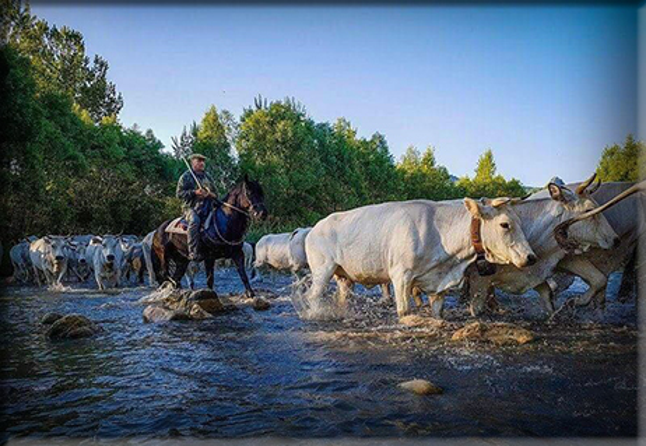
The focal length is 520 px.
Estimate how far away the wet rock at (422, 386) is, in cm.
451.6
